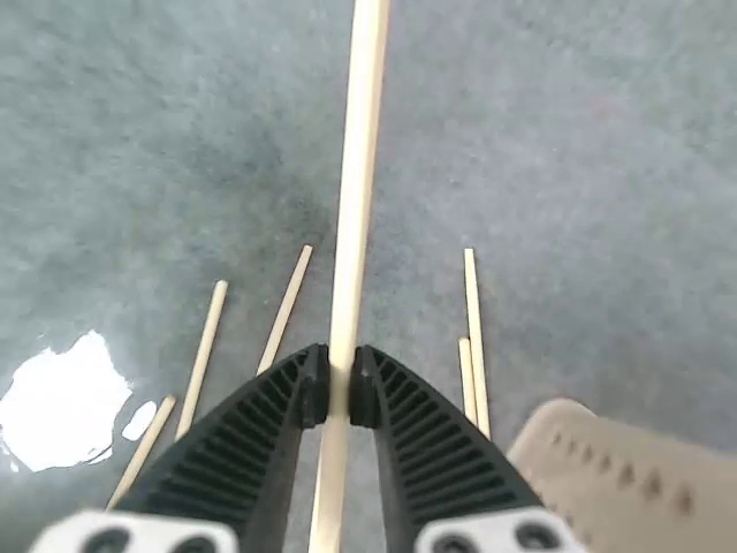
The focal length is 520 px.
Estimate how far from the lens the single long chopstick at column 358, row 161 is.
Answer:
about 4.7 inches
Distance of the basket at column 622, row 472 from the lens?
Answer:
about 7.8 inches
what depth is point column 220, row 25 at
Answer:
about 11.2 inches
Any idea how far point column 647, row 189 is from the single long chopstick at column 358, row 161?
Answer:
about 8.7 inches
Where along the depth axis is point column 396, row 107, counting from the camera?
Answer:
about 11.1 inches
